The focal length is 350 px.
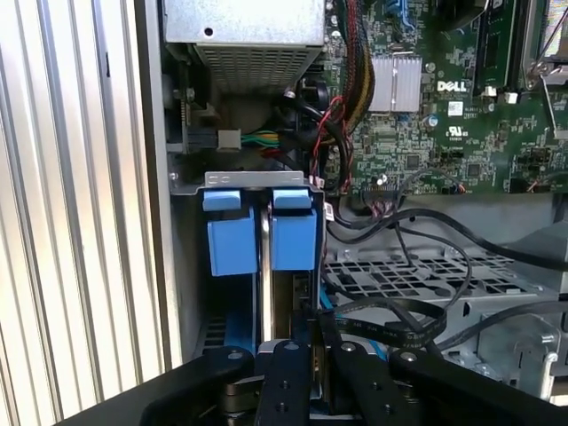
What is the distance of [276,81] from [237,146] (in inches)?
1.98

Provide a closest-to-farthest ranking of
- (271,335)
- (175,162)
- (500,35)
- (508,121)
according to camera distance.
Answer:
(175,162) < (271,335) < (500,35) < (508,121)

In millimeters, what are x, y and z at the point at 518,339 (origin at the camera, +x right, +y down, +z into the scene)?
(143, 76, 211)

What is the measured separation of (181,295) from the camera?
166 millimetres

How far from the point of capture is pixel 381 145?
0.971 feet

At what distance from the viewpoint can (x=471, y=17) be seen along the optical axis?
0.230 metres

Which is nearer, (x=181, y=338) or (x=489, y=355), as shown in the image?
(x=181, y=338)

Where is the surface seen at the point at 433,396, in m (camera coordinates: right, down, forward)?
(0.036, 0.044, 0.083)

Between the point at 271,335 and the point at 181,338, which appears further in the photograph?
the point at 271,335

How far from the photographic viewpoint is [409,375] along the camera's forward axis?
8.7 cm

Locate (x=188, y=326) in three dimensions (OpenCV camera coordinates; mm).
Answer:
(-56, 64, 201)

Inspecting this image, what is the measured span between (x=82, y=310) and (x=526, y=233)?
434mm

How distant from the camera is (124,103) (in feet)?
0.960

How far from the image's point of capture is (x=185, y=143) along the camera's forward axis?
0.161m

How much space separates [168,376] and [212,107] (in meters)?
0.146

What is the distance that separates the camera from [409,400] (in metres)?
0.087

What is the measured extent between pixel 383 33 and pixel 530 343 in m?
0.242

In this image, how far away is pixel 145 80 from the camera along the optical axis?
5.23 inches

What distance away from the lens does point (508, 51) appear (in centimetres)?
26.0

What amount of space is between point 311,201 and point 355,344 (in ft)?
0.239

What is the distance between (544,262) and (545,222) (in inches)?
4.32

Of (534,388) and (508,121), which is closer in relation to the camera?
(534,388)

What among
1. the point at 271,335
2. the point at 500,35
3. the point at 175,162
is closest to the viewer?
the point at 175,162
